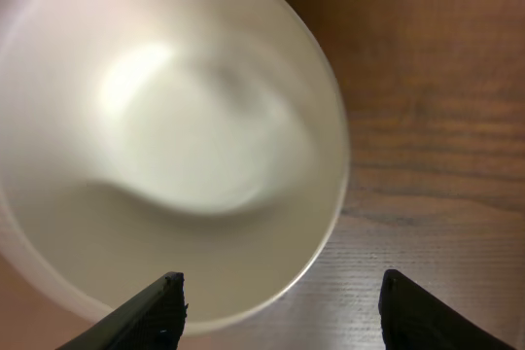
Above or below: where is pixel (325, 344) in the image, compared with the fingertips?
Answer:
Pixel (325, 344) appears below the fingertips in the image.
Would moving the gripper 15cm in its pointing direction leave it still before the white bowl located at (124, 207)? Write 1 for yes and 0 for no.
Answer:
0
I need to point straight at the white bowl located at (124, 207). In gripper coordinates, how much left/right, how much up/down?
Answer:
It's 3.8in to the left and 1.4in down.
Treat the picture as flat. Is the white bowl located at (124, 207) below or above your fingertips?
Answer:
In the picture, the white bowl located at (124, 207) is above the fingertips.
